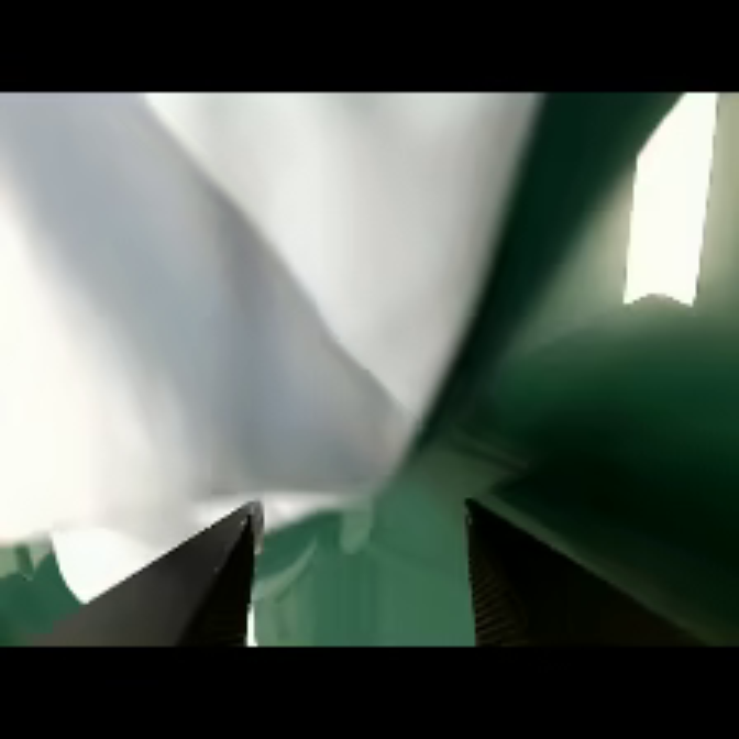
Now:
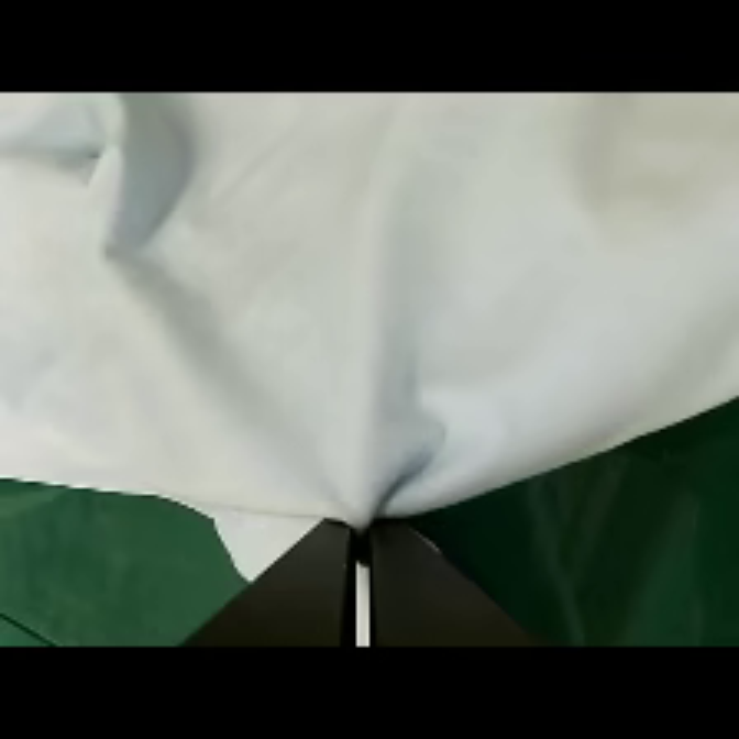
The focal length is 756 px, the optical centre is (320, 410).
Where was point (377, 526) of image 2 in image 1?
on the gripper
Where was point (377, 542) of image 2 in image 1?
on the gripper
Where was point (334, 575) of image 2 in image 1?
on the gripper
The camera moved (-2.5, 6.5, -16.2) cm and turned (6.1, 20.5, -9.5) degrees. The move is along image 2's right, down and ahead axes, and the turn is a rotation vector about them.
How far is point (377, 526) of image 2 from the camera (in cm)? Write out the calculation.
Same point in image 1: it moves with the camera, so can't triangulate
Depth by eye ≈ 14.8 cm
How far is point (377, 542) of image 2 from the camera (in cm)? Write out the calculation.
Same point in image 1: it moves with the camera, so can't triangulate
Depth by eye ≈ 14.1 cm
